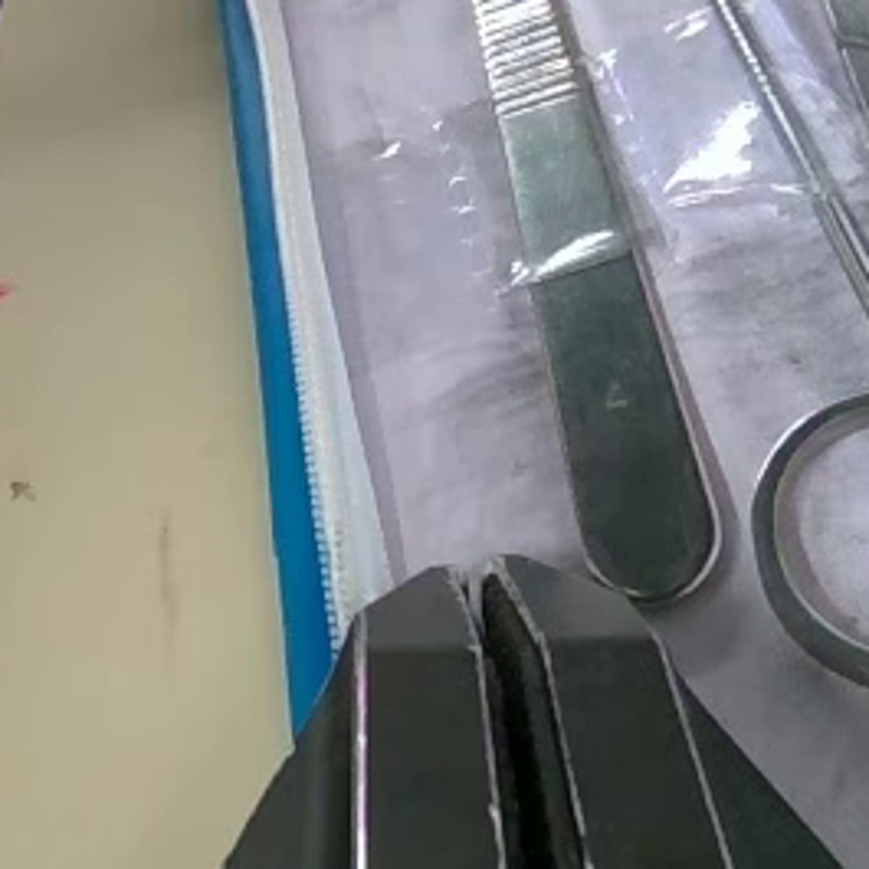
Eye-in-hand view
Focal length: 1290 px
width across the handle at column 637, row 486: 1 cm
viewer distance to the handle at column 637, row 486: 11 cm
